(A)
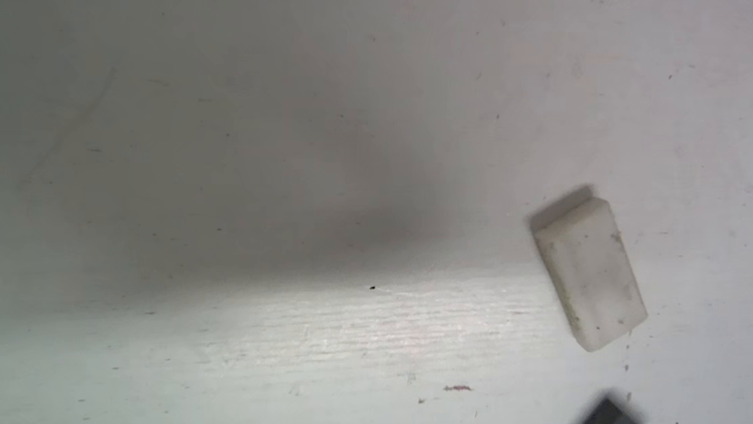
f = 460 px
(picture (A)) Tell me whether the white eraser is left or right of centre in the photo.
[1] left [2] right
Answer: 2
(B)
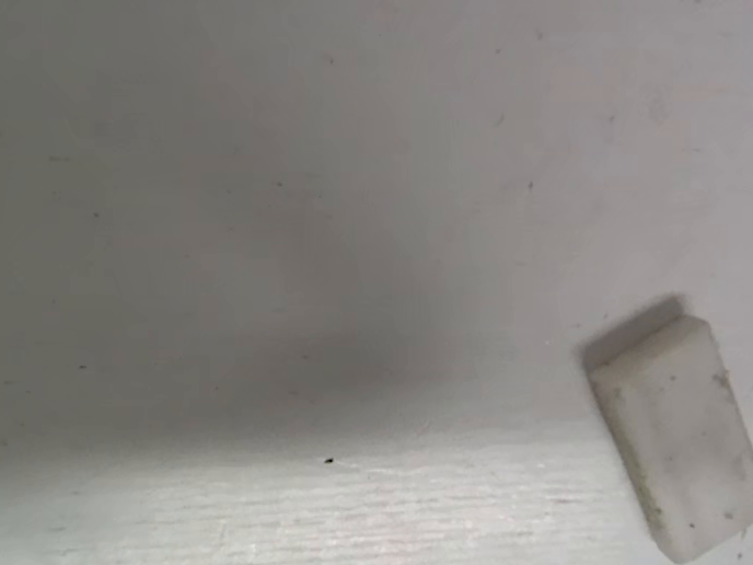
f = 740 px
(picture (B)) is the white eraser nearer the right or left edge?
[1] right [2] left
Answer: 1
